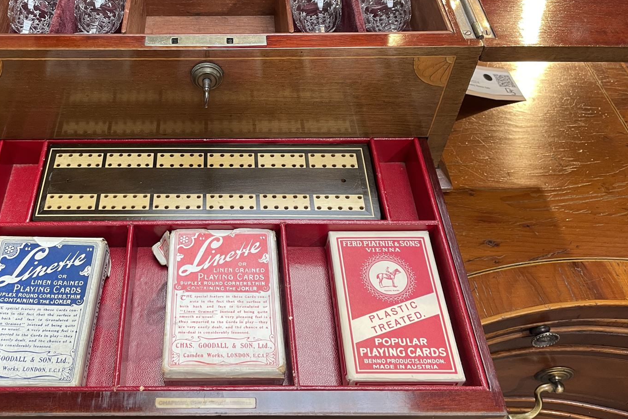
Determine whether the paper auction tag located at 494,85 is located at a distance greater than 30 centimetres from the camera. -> Yes
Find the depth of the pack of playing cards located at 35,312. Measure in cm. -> 38.6
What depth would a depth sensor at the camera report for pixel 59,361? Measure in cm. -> 36.7
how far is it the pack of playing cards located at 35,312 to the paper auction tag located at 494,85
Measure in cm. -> 33.2
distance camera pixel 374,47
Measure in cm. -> 39.6
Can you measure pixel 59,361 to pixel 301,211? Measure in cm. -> 15.4
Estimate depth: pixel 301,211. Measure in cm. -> 42.9
